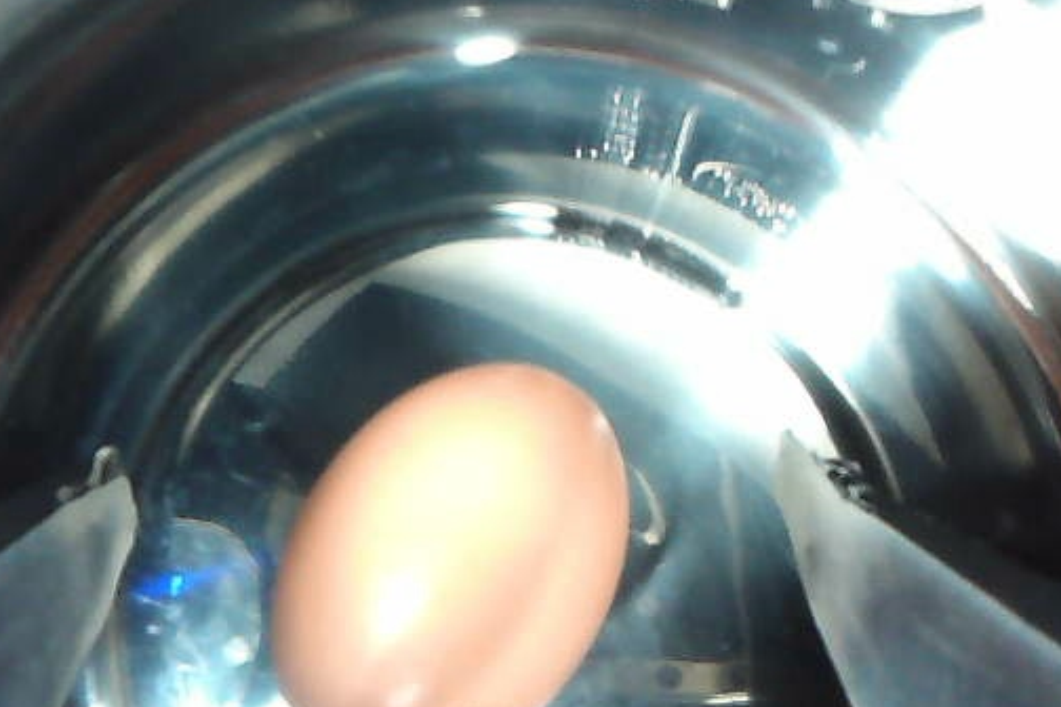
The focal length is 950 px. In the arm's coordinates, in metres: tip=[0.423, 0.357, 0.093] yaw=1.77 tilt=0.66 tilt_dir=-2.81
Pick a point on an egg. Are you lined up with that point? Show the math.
Egg: at (451, 560)
Going straight down, the gripper lands at: (462, 476)
Error right in the image ~ 0.001 m
Error up in the image ~ -0.012 m
Image right, in the arm's axes = (cos(yaw), sin(yaw)) = (cos(1.77), sin(1.77)) = (-0.198, 0.980)
Image up, in the arm's axes = (-sin(yaw), cos(yaw)) = (-0.980, -0.198)
Move = error right * image right + error up * image up = 0.001 * (-0.198, 0.980) + (-0.012) * (-0.980, -0.198) = (0.012, 0.003) m
Goal = tip + move = (0.423, 0.357) + (0.012, 0.003) = (0.435, 0.360) m
Length of the move = sqrt(0.012**2 + 0.003**2) = 0.012 m
Lined up (within 0.02 m)? 0.012 < 0.02, so yes
